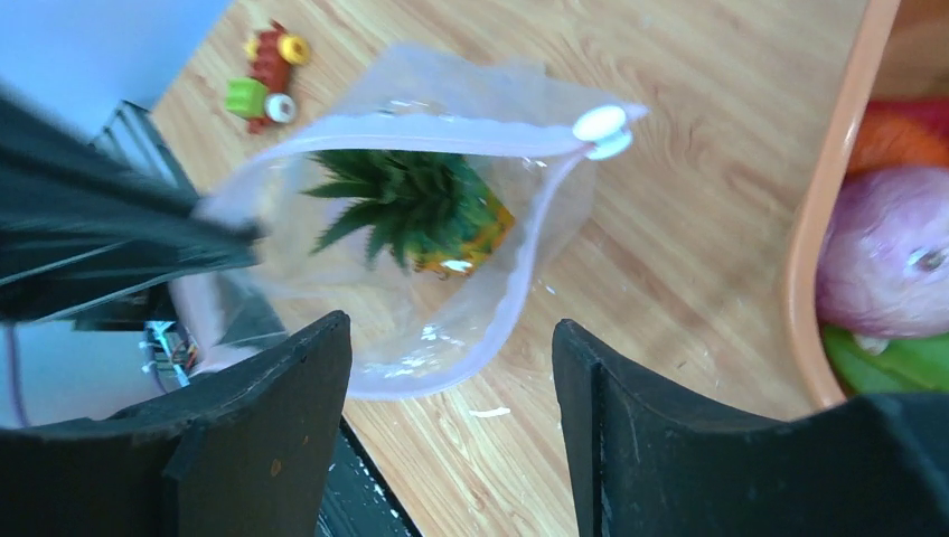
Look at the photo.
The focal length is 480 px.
**Question:** Relative to my gripper, is the orange tub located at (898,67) on the left or the right?
A: right B: left
**Answer:** A

**Question:** Tell me the sideways offset of the green pepper located at (908,368) relative to the end effector.
A: 21.3 cm to the left B: 21.3 cm to the right
**Answer:** B

**Question:** Along the direction of approach, how far does the green pepper located at (908,368) lie ahead of the tips?
**Answer:** 2.5 cm

